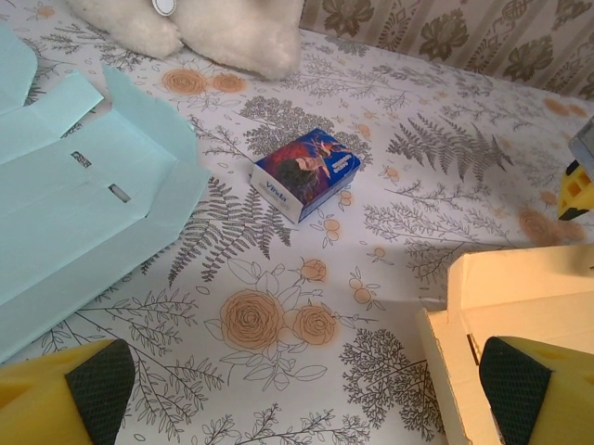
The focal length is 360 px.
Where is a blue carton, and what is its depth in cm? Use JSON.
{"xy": [298, 176], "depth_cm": 26.7}
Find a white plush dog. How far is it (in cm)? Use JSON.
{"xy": [246, 34], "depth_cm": 32.6}
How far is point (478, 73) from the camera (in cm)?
54.2
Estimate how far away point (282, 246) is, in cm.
26.4
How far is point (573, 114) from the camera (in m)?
0.508
